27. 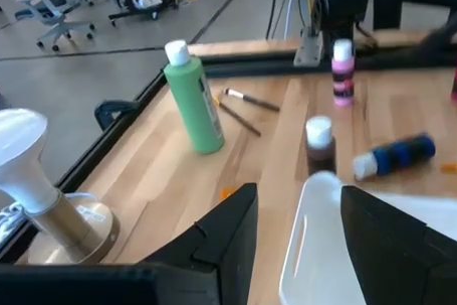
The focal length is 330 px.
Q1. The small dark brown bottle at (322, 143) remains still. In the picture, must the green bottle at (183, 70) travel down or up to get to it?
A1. Down.

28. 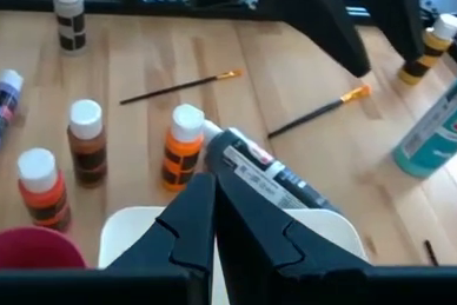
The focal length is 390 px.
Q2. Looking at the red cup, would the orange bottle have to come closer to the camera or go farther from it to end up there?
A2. Closer.

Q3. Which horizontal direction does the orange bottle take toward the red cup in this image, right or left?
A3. Left.

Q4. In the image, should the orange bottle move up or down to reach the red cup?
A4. Down.

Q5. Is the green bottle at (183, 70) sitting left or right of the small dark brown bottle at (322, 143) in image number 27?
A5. Left.

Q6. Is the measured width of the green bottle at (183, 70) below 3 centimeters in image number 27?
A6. No.

